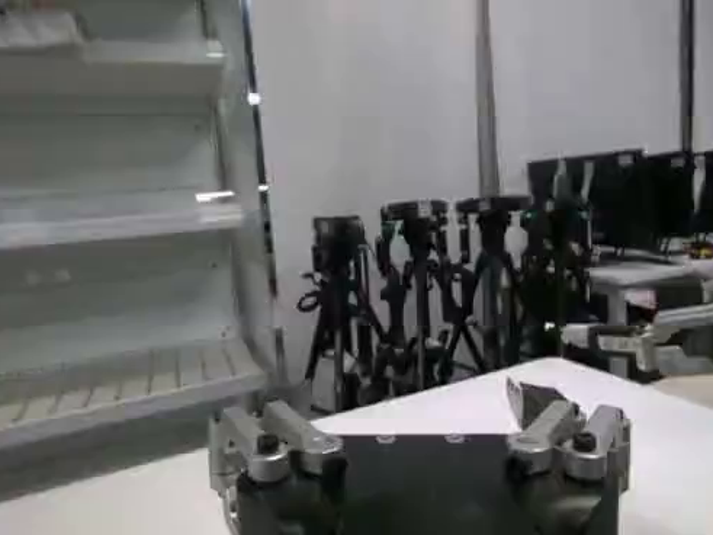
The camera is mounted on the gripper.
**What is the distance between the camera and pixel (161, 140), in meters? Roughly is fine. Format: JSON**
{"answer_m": 1.3}

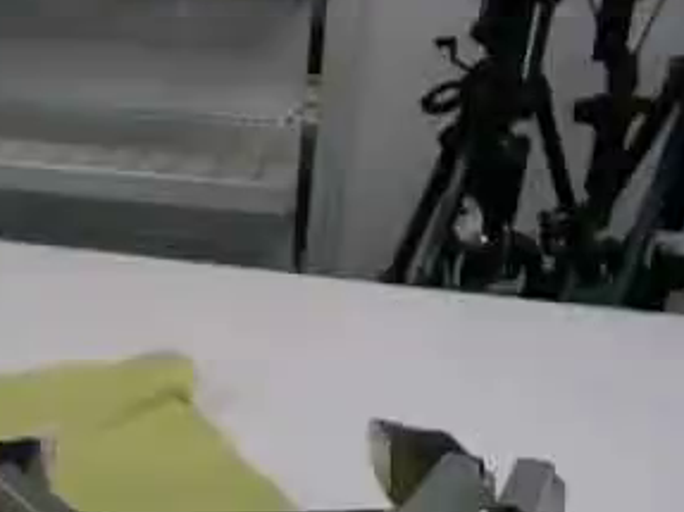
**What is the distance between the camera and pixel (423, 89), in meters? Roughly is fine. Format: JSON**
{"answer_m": 1.5}

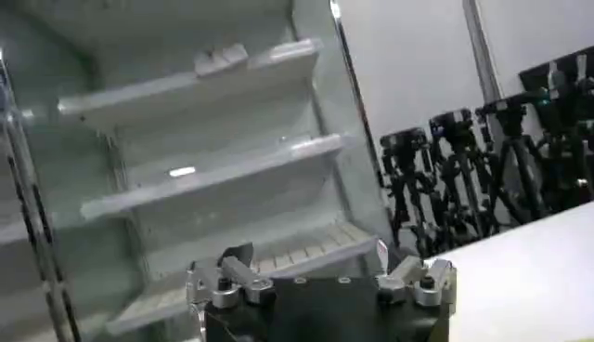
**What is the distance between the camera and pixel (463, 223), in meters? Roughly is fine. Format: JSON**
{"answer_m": 1.2}

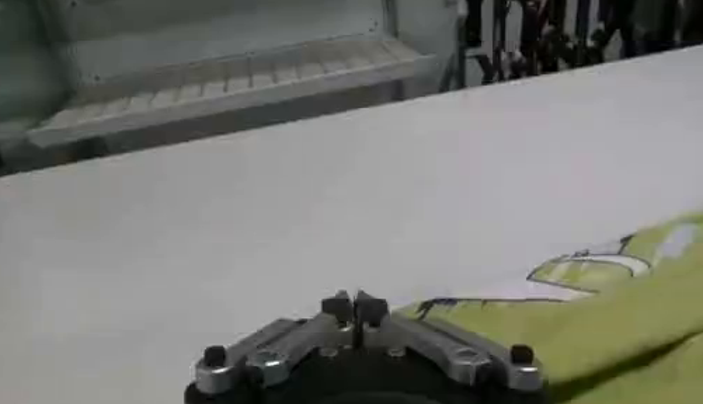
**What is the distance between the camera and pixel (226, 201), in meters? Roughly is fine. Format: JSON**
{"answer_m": 0.4}

